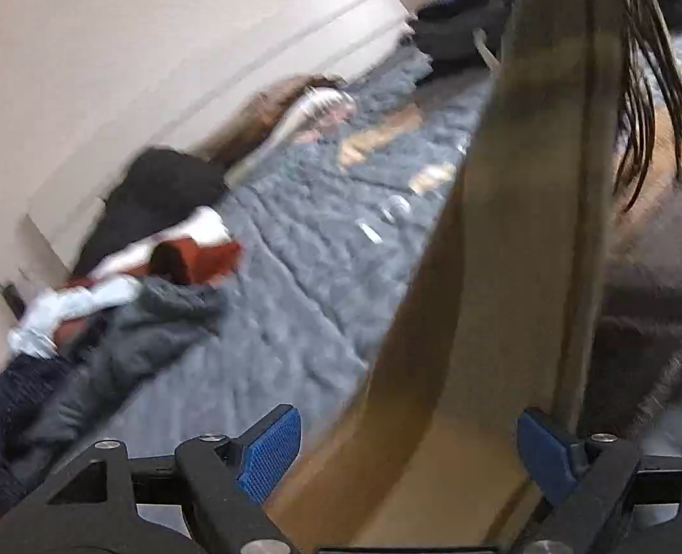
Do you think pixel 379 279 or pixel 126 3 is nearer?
pixel 379 279

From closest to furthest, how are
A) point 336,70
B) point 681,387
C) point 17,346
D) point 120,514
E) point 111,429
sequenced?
point 120,514 < point 681,387 < point 111,429 < point 17,346 < point 336,70

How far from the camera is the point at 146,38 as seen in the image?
162.8 centimetres

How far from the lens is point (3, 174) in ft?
5.233

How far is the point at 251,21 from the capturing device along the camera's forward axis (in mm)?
1717

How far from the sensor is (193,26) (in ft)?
5.459

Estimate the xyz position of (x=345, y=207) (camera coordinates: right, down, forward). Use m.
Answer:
(0.005, -0.105, 0.725)

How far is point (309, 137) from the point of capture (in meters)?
1.520

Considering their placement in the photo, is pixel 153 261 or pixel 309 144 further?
pixel 309 144

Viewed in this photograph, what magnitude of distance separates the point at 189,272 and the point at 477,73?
66.5 cm

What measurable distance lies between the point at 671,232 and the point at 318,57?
5.872 ft

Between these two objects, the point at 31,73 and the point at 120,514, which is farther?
the point at 31,73

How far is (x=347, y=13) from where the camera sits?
1785 mm

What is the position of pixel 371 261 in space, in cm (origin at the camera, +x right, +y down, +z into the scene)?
(3.2, -1.6, 50.2)

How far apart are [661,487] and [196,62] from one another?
192.4cm

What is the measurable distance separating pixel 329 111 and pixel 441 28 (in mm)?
702

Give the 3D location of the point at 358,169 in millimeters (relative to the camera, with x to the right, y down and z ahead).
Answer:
(28, -195, 864)

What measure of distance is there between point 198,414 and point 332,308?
0.554 ft

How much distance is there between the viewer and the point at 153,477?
0.091 metres

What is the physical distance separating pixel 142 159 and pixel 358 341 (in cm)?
144.4

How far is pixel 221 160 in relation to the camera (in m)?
1.480

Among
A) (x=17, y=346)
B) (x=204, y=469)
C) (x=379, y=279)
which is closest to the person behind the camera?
(x=204, y=469)

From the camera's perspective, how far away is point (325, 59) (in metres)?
1.796
